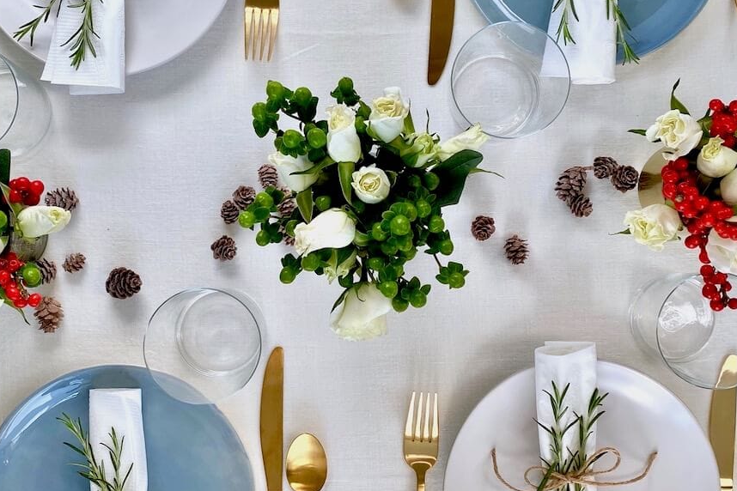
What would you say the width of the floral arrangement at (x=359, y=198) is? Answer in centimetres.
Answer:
16.5 cm
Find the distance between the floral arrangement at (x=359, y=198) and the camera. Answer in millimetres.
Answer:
677 mm
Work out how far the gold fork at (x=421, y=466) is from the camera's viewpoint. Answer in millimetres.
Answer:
864 mm
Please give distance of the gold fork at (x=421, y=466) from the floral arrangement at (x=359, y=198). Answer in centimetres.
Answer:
28.8 cm
